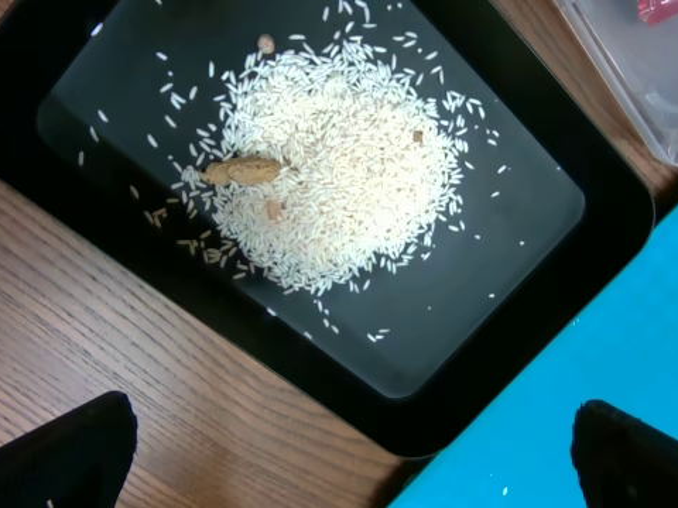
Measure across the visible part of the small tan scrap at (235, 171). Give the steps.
Real size ≈ 3.7 cm
Edge pixels: (204, 171), (280, 171)
Size in pixels = 280 − 204 = 76 px
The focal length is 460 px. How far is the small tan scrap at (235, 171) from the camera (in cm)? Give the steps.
Distance from the camera = focal length × real size / size in pixels = 460 × 3.7 / 76 = 22.4 cm
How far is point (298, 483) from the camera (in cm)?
28.7
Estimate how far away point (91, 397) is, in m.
0.252
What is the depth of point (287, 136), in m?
0.224
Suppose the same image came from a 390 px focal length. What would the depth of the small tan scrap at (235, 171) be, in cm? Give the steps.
Distance from the camera = focal length × real size / size in pixels = 390 × 3.7 / 76 = 19.0 cm
